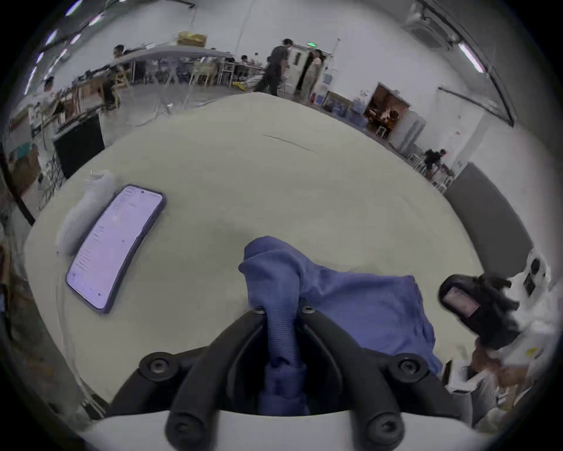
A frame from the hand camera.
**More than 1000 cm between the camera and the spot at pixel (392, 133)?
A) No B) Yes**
A

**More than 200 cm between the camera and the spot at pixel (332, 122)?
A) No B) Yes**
A

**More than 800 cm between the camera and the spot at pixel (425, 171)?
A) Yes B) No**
B

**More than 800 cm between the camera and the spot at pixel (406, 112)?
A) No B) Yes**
A

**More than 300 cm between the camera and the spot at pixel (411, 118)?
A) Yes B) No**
A

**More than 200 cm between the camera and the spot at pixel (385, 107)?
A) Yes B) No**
A

